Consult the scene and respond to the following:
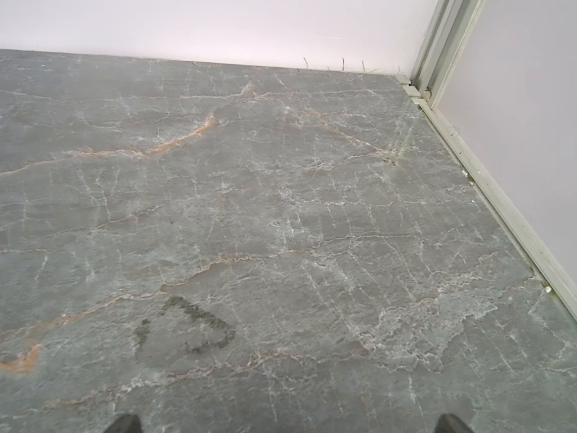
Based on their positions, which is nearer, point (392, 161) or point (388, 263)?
point (388, 263)

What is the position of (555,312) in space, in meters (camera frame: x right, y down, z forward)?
(0.171, 0.058, 0.216)

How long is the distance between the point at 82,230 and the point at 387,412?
0.650 feet

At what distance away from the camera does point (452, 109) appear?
41.8 cm

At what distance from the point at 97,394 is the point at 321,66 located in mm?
403

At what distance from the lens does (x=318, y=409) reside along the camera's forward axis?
0.517ft

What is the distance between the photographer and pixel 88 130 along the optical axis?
0.273 m

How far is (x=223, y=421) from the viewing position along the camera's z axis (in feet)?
0.487

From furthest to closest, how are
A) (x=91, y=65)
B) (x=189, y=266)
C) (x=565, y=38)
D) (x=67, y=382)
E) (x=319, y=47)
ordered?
(x=319, y=47), (x=91, y=65), (x=565, y=38), (x=189, y=266), (x=67, y=382)

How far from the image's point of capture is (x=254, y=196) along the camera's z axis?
0.250 meters

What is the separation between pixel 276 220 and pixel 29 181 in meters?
0.167

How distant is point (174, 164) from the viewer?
0.854 feet

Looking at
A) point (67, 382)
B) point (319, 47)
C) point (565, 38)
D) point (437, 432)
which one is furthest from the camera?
point (319, 47)

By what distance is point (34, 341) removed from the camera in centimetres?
16.1

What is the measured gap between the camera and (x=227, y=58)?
1.327ft

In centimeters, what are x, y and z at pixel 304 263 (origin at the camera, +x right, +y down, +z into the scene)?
(1.0, 2.8, 21.4)

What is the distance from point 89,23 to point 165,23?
7.5 centimetres

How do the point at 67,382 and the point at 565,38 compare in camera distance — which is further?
the point at 565,38

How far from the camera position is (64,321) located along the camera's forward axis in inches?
6.68

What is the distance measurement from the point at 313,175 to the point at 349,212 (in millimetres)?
44

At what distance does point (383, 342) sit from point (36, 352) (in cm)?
17.5

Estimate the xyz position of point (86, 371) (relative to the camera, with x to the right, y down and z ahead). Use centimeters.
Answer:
(-9.5, 6.8, 15.5)
